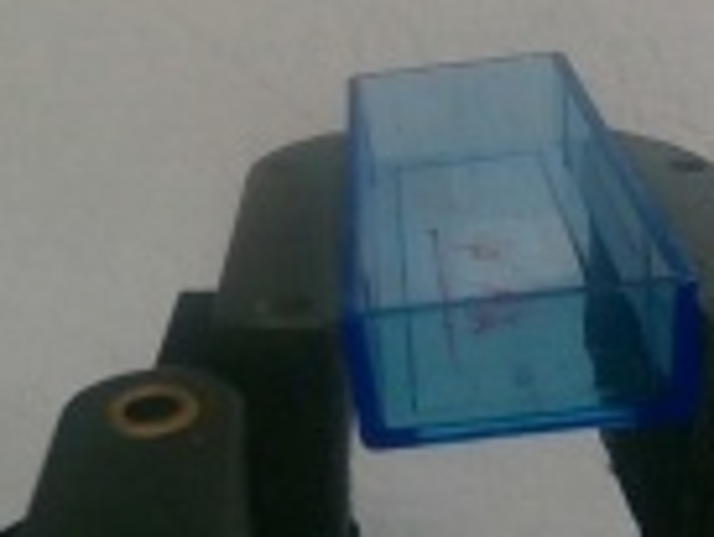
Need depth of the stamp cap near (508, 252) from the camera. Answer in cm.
8.4
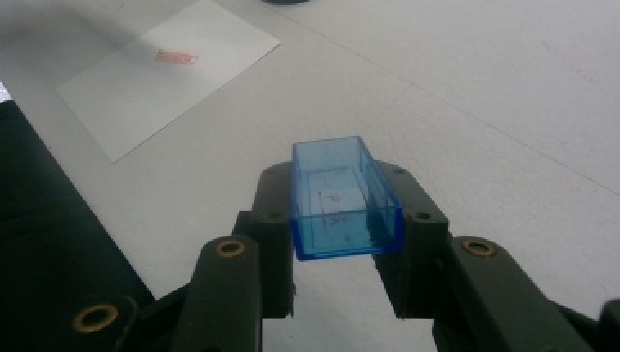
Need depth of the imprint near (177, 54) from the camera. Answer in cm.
27.6
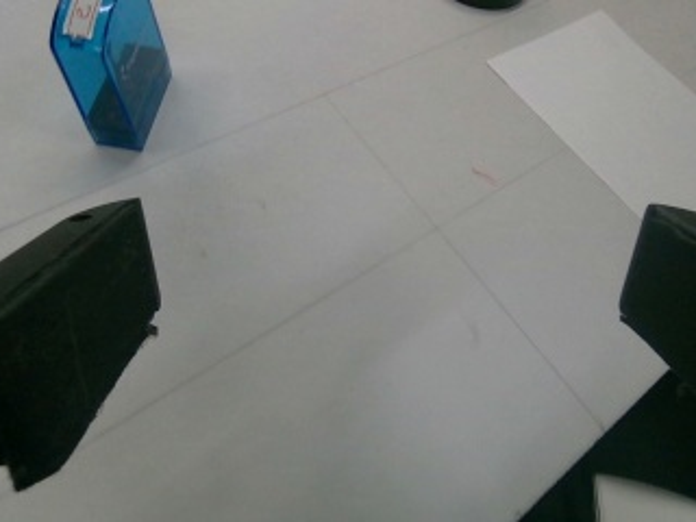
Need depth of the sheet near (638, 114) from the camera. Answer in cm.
26.6
